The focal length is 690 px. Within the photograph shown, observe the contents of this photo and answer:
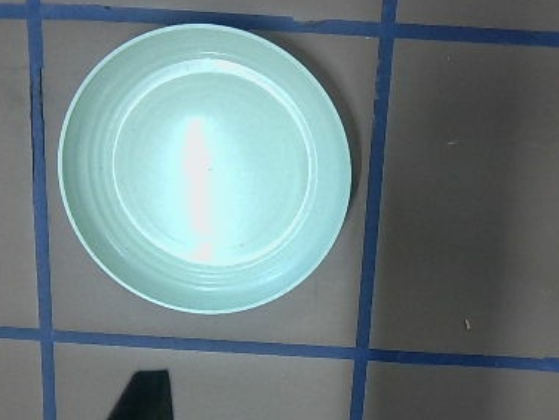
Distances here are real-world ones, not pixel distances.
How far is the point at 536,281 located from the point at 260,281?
0.658ft

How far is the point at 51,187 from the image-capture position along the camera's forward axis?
50.7 centimetres

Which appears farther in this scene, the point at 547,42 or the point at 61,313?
the point at 61,313

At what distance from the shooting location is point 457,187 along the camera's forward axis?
0.482 meters

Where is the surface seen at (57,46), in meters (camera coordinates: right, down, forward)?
(-0.154, -0.114, 0.490)

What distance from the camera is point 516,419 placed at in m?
0.507

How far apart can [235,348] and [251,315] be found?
2.9 centimetres

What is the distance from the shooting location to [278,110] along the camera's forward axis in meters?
0.481

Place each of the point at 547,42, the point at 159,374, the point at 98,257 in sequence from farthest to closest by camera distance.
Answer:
1. the point at 98,257
2. the point at 547,42
3. the point at 159,374

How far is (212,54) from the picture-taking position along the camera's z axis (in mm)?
476

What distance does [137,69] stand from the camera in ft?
1.580

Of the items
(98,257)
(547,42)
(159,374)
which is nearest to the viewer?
(159,374)

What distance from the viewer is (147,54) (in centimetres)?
47.8

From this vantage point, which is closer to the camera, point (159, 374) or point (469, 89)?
point (159, 374)

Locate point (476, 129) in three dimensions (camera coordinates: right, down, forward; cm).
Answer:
(13.8, -5.6, 47.4)

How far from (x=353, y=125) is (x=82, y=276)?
22.8 centimetres

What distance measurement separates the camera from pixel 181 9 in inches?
18.80

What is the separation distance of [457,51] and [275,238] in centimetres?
18.3

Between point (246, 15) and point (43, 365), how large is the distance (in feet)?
0.990

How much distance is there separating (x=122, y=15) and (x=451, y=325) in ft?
1.056

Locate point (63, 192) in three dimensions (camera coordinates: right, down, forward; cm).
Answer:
(-15.1, -1.2, 49.0)

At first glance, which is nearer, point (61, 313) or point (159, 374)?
point (159, 374)

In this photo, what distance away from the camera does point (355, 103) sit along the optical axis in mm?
478
